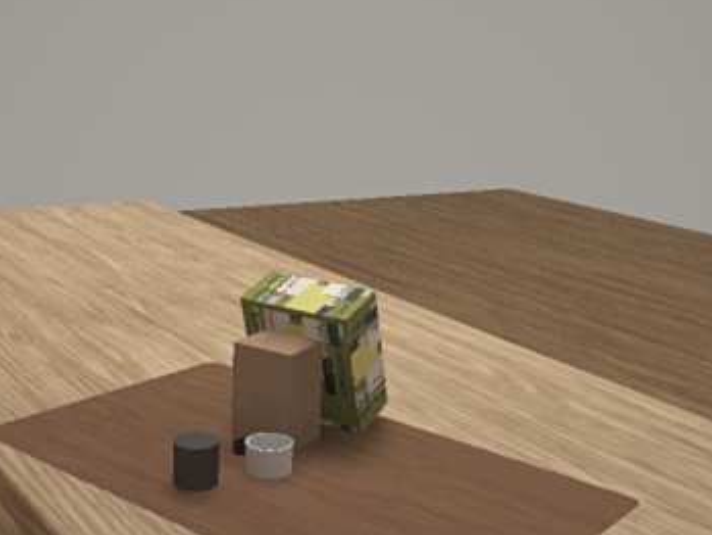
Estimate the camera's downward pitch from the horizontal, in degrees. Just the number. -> 13
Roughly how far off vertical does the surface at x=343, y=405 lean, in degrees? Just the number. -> 17
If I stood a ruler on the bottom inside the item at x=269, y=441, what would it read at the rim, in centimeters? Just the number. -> 1.8
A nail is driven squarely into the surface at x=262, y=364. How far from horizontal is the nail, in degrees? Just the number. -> 0
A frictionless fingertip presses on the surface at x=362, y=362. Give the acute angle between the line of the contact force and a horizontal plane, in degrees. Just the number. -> 1
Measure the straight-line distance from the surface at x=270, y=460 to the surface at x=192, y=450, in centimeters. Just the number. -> 6.4
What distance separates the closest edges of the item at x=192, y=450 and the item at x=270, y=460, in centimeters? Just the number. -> 2.5
